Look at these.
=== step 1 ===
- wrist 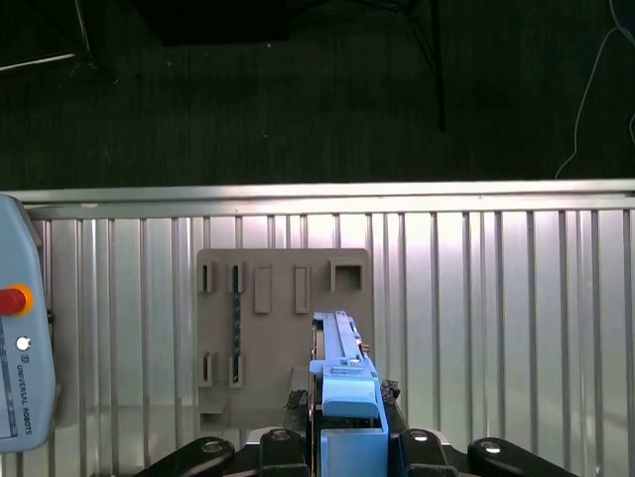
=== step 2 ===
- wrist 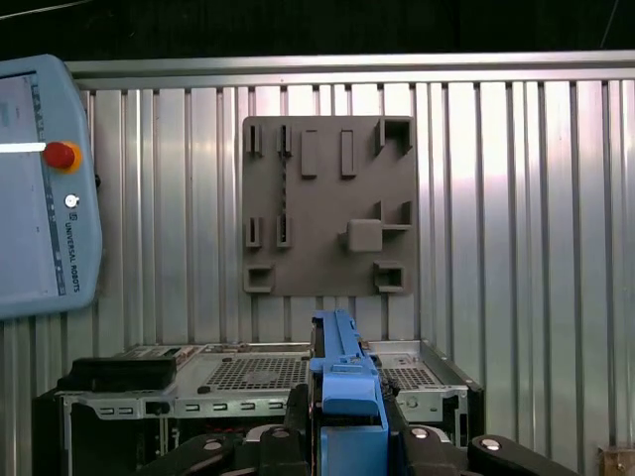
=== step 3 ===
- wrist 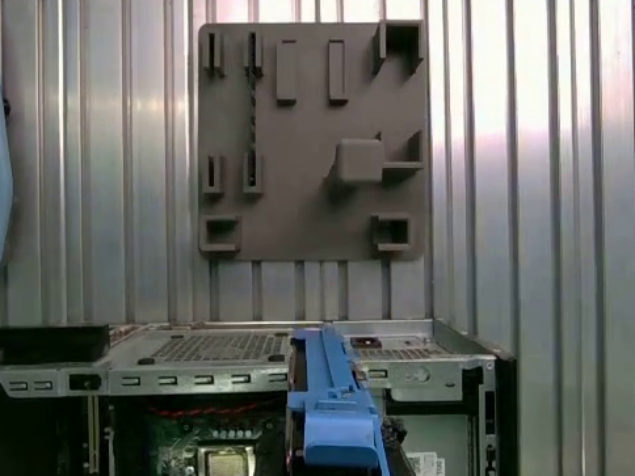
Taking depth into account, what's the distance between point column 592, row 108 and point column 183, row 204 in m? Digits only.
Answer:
0.390
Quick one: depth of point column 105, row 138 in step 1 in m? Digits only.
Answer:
1.298
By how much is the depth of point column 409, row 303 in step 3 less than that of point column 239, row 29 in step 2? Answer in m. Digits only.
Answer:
0.816
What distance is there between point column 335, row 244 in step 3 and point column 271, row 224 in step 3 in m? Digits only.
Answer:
0.060
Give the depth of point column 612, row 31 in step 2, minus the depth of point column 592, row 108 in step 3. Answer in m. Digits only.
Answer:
0.808
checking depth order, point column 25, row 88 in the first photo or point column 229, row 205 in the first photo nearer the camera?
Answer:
point column 229, row 205 in the first photo
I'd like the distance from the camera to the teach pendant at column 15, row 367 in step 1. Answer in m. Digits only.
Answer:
0.441
